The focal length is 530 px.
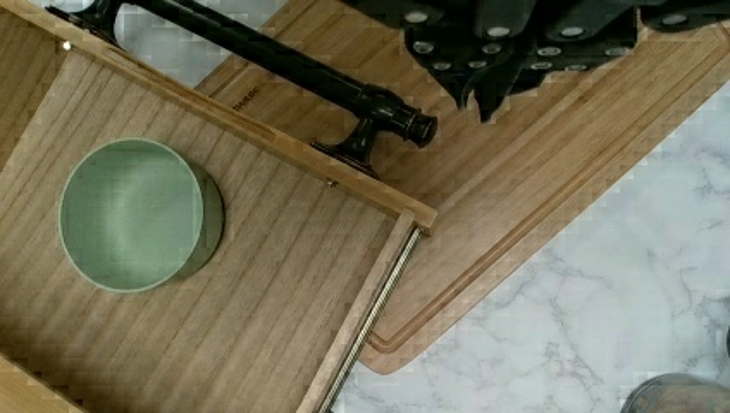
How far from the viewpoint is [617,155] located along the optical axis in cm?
42.1

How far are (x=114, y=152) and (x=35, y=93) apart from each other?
11.8 cm

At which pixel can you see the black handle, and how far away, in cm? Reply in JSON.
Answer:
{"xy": [284, 73], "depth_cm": 38.5}

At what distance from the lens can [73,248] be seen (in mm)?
388

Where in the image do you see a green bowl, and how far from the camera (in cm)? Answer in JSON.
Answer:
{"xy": [136, 212], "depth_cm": 43.2}

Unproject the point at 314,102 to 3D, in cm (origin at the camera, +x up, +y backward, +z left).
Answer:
(8.4, -45.2, 5.0)

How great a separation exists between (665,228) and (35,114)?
53.1 centimetres

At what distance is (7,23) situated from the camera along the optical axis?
41.6cm

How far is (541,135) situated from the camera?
0.428 metres

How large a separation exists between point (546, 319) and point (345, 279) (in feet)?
0.529

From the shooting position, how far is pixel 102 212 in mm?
421

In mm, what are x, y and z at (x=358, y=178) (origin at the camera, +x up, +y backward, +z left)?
(15, -337, 9)

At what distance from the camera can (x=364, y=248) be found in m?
0.417

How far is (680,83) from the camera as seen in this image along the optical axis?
42.2 centimetres

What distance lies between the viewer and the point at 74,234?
0.394m

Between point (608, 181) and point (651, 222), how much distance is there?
0.046 m
